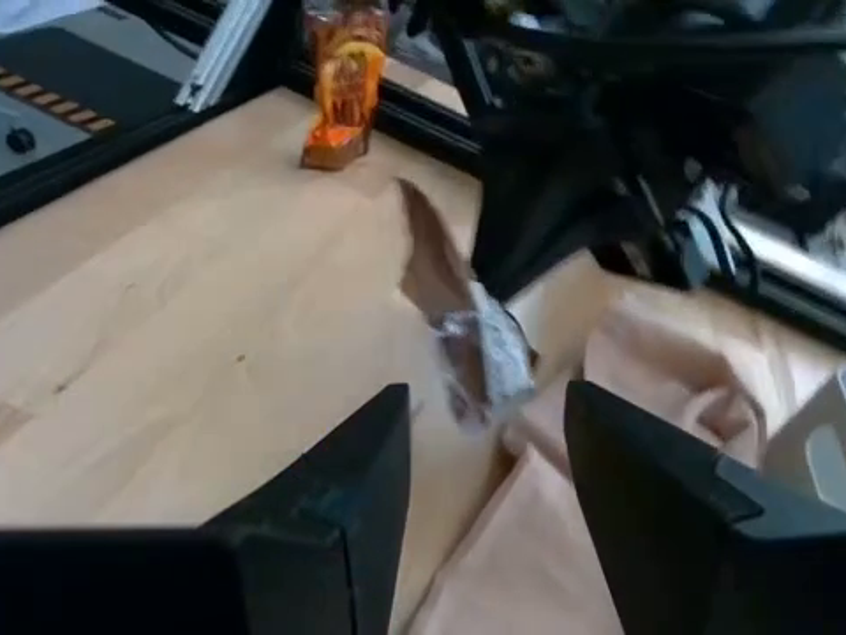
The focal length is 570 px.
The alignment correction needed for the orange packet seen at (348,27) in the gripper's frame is 66 mm to the left and 105 mm up.
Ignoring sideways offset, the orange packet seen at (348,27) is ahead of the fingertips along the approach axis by 328 mm.
